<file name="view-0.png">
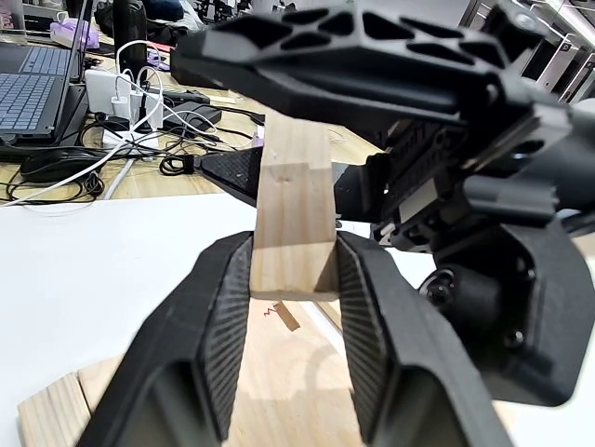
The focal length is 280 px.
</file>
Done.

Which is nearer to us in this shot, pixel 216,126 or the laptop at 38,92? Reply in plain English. The laptop at 38,92 is closer to the camera.
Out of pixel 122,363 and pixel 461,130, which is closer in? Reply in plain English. The nearer one is pixel 122,363.
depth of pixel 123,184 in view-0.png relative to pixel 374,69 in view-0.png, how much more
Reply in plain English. Roughly 39.9 centimeters.
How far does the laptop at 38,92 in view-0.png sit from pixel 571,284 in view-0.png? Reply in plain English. About 84.9 centimeters.
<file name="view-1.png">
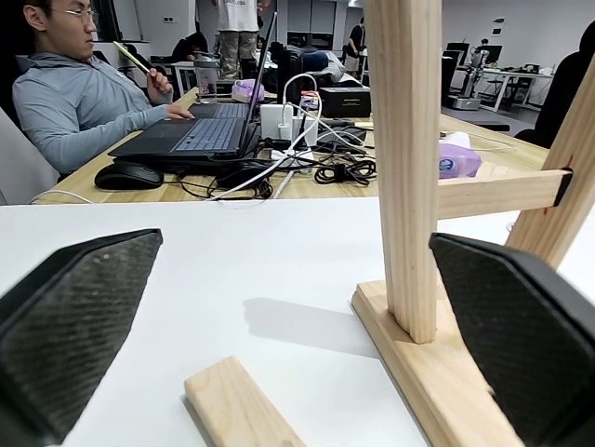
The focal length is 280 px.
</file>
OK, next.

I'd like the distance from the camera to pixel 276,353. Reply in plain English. Roughly 23.8 centimeters.
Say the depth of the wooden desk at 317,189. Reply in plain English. Its depth is about 53.9 centimeters.
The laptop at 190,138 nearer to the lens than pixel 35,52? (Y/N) Y
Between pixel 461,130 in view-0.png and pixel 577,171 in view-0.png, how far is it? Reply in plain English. Straight line: 4.7 centimeters.
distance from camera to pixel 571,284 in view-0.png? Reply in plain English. It's 8.4 centimeters away.
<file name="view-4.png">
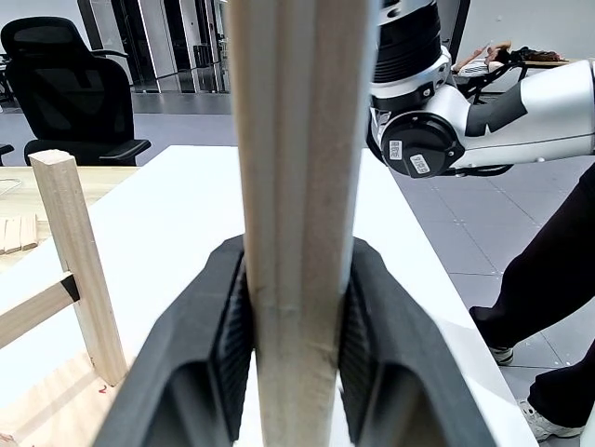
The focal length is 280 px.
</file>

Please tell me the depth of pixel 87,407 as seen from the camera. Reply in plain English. 26.5 centimeters from the camera.
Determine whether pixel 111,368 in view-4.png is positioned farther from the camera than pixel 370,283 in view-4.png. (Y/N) Y
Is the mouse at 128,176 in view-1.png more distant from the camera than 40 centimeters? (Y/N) Y
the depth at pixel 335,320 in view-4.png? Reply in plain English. It's roughly 6.9 centimeters from the lens.
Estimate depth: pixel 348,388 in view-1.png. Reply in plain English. I'd say 21.4 centimeters.
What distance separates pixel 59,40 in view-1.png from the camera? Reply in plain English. 84.1 centimeters.
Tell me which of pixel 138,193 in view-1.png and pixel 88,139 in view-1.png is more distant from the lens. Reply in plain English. Pixel 88,139 in view-1.png, I'd say.
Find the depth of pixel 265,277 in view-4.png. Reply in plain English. Estimated at 6.4 centimeters.
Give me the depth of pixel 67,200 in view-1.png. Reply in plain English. The camera is 46.9 centimeters from pixel 67,200 in view-1.png.
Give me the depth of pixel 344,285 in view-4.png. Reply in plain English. 6.6 centimeters from the camera.
